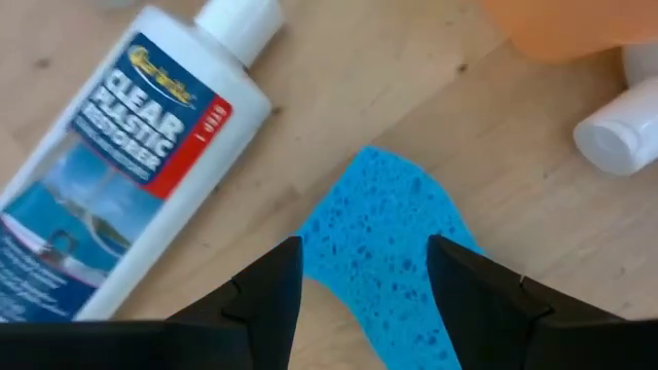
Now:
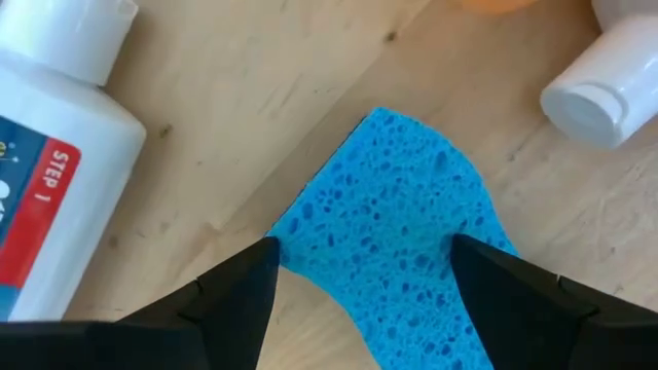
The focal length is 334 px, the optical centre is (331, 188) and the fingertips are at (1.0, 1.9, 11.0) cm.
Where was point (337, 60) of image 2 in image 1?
[418, 79]
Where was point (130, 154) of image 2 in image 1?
[259, 120]
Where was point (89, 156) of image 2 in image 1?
[237, 114]
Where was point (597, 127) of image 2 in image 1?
[618, 153]
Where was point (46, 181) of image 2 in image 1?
[206, 126]
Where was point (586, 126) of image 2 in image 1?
[609, 152]
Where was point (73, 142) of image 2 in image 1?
[230, 101]
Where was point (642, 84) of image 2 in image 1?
[657, 126]
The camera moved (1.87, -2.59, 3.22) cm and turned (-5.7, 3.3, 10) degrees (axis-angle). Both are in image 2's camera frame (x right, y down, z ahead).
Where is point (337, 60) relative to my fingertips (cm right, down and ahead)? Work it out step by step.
Match in image 1: (418, 79)
Lens distortion: small
Without the rotation = (418, 79) rotated by (5.7, -3.3, -10) degrees = (377, 30)
Disparity in x = 377 - 337 = 40 px
Pixels from centre = 377 - 331 = 46 px
Depth = (focal length × move right - pixels from centre × move ahead) / disparity = (334 × 1.87 - 46 × 3.22) / 40 = (624.58 - 148.12) / 40 = 476.46 / 40 = 11.9 cm
Right of the camera = (x - centre x) × depth / focal length = (337 - 331) × 11.9 / 334 = 0.2 cm
Down from the camera = (y - centre y) × depth / focal length = (60 - 188) × 11.9 / 334 = -4.6 cm
Offset = (right, down, depth) - fingertips = (0.2, -4.6, 11.9) - (1.0, 1.9, 11.0) = (-0.8, -6.5, 0.9) cm
Is that point where the fingertips would close? no
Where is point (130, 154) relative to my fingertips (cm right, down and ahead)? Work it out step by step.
Match in image 1: (259, 120)
Lens distortion: small
Without the rotation = (259, 120) rotated by (5.7, -3.3, -10) degrees = (222, 99)
Disparity in x = 222 - 130 = 92 px
Pixels from centre = 222 - 331 = -109 px
Depth = (focal length × move right - pixels from centre × move ahead) / disparity = (334 × 1.87 - (-109) × 3.22) / 92 = (624.58 - (-350.98)) / 92 = 975.56 / 92 = 10.6 cm
Right of the camera = (x - centre x) × depth / focal length = (130 - 331) × 10.6 / 334 = -6.4 cm
Down from the camera = (y - centre y) × depth / focal length = (154 - 188) × 10.6 / 334 = -1.1 cm
Offset = (right, down, depth) - fingertips = (-6.4, -1.1, 10.6) - (1.0, 1.9, 11.0) = (-7.4, -3.0, -0.4) cm
Is that point where the fingertips would close? no
